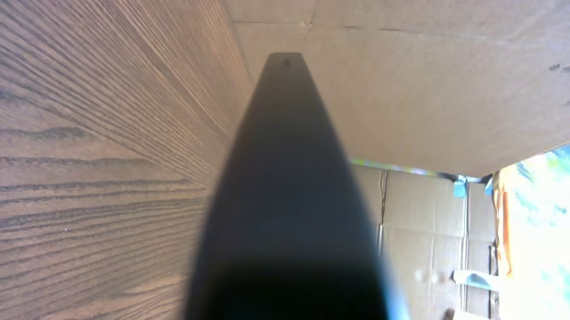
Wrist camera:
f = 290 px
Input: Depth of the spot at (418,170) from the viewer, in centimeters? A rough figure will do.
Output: 110 cm
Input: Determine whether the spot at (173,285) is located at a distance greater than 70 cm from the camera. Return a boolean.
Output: False
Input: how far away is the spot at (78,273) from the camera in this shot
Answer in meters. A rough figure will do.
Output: 0.20 m
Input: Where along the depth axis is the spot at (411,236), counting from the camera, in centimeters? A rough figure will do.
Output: 108 cm
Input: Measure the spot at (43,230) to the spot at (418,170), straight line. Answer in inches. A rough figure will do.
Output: 45 in
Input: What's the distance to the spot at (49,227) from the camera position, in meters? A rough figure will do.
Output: 0.17 m
